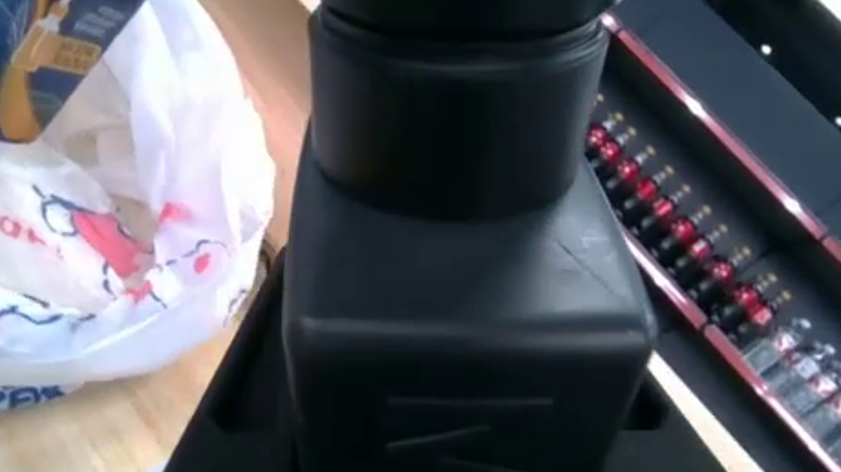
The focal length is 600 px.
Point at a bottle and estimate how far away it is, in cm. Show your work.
Location: (781, 343)
Edge pixels: (750, 364), (806, 320)
Size in pixels = √((806 − 750)² + (364 − 320)²) = 71 px
Physical size ≈ 19.0 cm
Depth = focal length × physical size ÷ size in pixels = 600 × 19.0 ÷ 71 = 160.6 cm
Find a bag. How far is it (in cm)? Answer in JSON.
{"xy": [17, 324], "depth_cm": 16.7}
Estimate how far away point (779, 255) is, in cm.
158.3
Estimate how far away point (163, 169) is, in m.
0.33
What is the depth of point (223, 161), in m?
0.33
